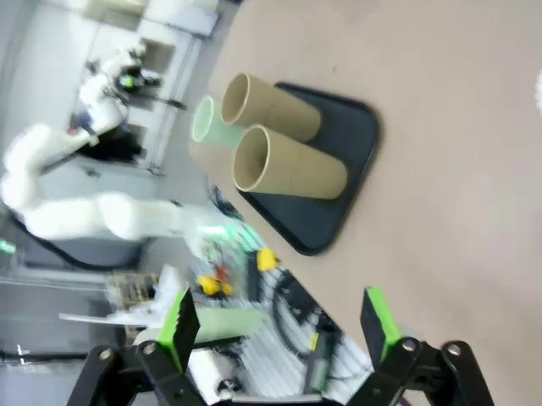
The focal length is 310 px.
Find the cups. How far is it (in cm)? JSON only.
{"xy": [288, 165], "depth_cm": 37.4}
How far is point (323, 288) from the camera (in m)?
0.47
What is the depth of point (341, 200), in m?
0.46
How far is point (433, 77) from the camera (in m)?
0.35
